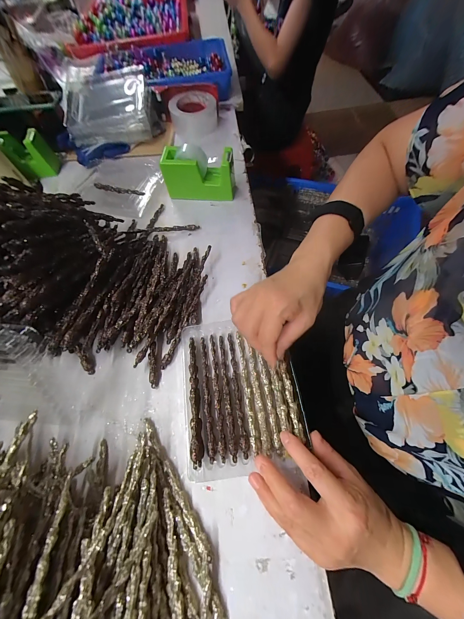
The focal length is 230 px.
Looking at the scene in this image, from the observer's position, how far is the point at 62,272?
295 millimetres

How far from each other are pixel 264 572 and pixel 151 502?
0.429 feet

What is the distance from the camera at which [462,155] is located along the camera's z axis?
0.749 ft

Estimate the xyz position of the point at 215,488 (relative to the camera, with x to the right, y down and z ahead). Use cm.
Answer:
(-1.8, 20.2, 26.3)

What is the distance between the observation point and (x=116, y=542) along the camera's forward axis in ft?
0.71

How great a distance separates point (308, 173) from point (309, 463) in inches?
64.15

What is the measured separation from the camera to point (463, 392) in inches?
6.66

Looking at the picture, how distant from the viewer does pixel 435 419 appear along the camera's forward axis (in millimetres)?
187

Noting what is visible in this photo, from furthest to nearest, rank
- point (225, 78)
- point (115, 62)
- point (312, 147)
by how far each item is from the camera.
1. point (312, 147)
2. point (115, 62)
3. point (225, 78)

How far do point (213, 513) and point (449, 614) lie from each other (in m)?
0.22

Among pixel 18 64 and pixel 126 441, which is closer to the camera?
pixel 126 441

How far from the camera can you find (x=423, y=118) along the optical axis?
0.845 feet

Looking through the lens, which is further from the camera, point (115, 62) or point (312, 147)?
point (312, 147)

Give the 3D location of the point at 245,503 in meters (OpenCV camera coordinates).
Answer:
(0.015, 0.212, 0.255)

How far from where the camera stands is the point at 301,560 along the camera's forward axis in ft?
0.76

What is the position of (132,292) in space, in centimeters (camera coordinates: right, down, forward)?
(-14.8, -2.6, 34.7)

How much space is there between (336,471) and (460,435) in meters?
0.12

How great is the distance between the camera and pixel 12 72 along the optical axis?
60.7 centimetres

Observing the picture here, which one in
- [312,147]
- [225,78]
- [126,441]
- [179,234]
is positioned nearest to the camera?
[126,441]

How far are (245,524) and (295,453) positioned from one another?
96 millimetres

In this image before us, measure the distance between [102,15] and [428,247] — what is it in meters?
1.12

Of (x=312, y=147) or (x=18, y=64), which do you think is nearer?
(x=18, y=64)

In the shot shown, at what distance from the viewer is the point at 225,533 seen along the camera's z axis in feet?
0.81
